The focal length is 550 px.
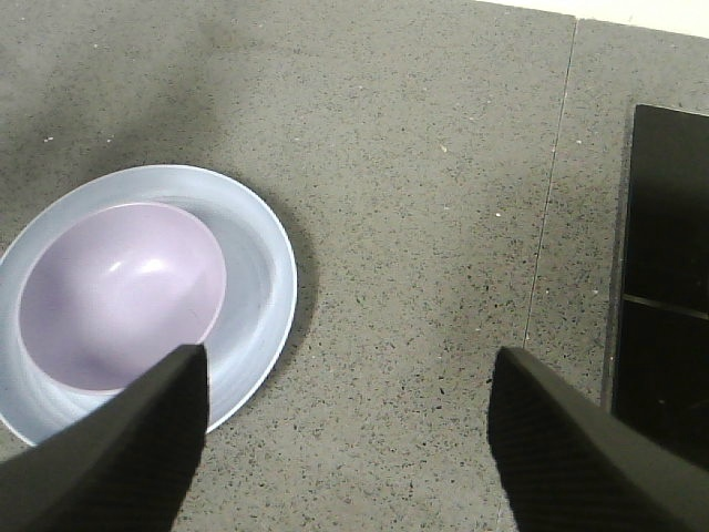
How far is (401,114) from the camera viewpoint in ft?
1.641

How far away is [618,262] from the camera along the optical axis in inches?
16.51

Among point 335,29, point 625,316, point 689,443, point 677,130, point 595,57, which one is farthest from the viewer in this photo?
point 335,29

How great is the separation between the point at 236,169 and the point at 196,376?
38.6 centimetres

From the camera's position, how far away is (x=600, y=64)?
0.518 metres

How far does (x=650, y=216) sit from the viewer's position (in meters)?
0.433

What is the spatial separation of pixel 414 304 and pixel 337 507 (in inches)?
5.79

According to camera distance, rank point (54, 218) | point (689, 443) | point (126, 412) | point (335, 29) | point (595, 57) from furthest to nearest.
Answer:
point (335, 29), point (595, 57), point (54, 218), point (689, 443), point (126, 412)

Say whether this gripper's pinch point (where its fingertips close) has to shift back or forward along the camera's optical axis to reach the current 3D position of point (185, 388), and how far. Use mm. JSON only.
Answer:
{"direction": "back", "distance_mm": 17}

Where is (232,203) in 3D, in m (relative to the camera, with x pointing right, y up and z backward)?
(-0.097, 0.034, -0.435)

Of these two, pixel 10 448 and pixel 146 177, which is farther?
pixel 146 177

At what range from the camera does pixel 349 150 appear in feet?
1.584

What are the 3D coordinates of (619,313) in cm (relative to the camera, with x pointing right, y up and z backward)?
(18.9, -4.8, -39.6)

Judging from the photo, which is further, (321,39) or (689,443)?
(321,39)

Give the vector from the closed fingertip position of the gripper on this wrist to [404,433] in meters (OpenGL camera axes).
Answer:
(0.033, -0.095, -0.246)

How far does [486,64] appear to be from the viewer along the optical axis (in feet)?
1.723

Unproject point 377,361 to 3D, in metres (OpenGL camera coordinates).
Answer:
(0.016, -0.082, -0.390)

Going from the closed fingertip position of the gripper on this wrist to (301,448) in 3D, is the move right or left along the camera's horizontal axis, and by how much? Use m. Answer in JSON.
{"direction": "left", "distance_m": 0.035}

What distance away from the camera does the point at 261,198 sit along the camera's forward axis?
46.2 centimetres

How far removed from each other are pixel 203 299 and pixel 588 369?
0.276 metres

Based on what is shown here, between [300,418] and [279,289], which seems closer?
[300,418]

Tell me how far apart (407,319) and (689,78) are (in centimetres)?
35.2

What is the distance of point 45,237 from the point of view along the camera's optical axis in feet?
1.401

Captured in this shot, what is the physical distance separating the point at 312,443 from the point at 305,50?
37.1cm

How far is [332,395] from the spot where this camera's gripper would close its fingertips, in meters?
0.270

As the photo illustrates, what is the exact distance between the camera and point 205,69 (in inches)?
21.18

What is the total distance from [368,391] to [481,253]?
13.9cm
